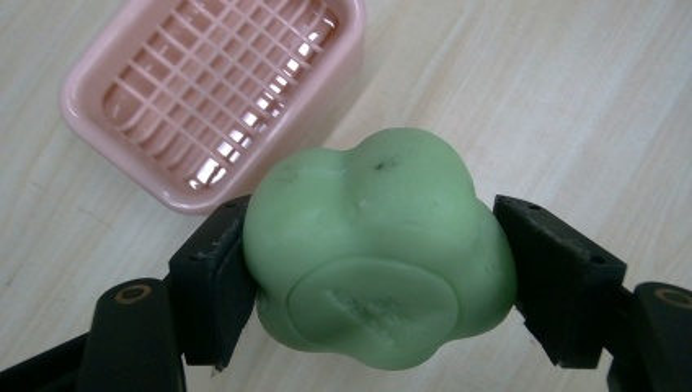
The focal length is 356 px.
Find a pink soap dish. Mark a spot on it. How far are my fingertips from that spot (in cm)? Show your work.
Where the fingertips would meet: pixel (376, 219), depth ≈ 11.4 cm
Pink soap dish: pixel (202, 90), depth ≈ 16.5 cm
Forward = object depth − fingertip depth = 16.5 − 11.4 = 5.1 cm
Right of the fingertips ≈ -7.7 cm
Down from the fingertips ≈ -5.7 cm
Distance = √(forward² + right² + down²) = √(5.1² + (-7.7)² + (-5.7)²) = 10.9 cm
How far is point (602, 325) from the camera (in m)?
0.07
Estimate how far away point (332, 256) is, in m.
0.07
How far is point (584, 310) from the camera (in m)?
0.07
